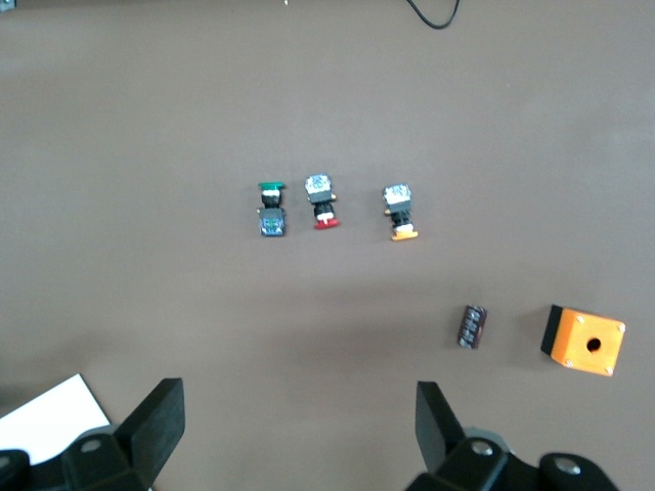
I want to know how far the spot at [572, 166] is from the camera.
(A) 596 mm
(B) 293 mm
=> A
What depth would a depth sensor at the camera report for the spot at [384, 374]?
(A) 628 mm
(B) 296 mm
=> A
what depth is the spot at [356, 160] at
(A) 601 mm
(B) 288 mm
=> A
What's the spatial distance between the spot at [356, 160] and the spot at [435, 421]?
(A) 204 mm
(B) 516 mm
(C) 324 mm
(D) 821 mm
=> B
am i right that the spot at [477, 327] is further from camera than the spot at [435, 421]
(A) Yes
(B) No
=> A
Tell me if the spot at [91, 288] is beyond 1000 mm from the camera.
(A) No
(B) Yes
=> A
